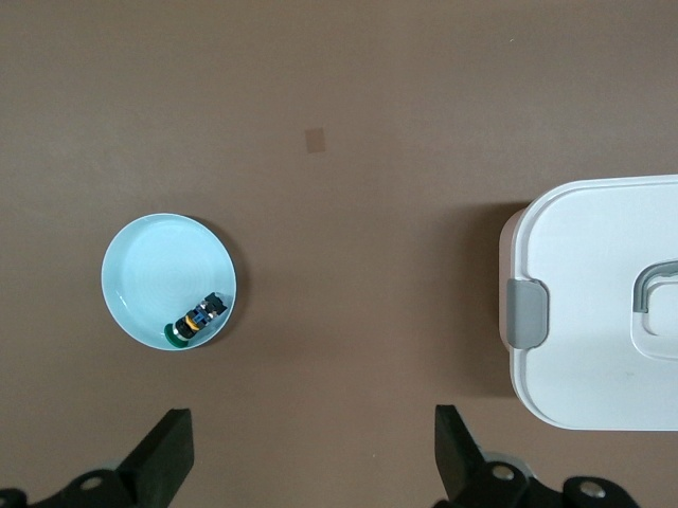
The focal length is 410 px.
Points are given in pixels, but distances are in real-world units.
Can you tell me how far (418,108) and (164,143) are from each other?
330 mm

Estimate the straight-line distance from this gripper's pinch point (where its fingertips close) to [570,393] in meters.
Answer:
0.32

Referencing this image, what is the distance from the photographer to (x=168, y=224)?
1.786ft

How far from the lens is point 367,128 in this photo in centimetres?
51.1

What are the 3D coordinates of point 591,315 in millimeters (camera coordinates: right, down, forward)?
(227, 52, 370)

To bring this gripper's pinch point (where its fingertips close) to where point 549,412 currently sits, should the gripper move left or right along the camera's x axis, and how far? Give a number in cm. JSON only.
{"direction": "right", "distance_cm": 20.6}

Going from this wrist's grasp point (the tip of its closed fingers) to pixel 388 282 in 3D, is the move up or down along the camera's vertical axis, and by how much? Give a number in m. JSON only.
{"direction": "up", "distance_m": 0.032}

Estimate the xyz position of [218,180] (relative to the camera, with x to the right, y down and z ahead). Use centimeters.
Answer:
(-16.1, -10.2, 53.5)

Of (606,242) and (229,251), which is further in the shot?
(229,251)

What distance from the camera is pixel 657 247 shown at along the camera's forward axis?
0.36 meters

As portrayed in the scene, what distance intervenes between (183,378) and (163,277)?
0.14 meters

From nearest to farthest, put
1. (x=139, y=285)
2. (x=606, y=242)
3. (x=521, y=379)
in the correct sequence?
1. (x=606, y=242)
2. (x=521, y=379)
3. (x=139, y=285)

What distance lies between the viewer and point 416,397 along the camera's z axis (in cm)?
55.1

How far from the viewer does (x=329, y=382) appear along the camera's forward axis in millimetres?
558

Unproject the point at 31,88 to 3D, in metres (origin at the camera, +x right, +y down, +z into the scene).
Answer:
(-0.413, -0.226, 0.541)

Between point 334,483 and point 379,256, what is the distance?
0.33 m

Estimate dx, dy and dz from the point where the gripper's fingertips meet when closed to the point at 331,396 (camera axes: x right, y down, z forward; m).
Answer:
(-0.005, 0.126, 0.397)

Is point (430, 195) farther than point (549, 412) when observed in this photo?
Yes

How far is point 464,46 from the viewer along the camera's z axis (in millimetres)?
490

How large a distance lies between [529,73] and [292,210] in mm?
332

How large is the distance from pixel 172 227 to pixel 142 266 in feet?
0.23

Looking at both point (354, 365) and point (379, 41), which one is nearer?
point (379, 41)

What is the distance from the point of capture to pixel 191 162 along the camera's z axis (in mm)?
535

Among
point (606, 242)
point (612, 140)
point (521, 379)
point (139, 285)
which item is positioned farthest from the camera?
point (139, 285)

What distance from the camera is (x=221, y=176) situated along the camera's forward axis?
1.752 feet

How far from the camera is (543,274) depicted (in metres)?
0.37

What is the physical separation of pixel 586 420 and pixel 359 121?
406 millimetres
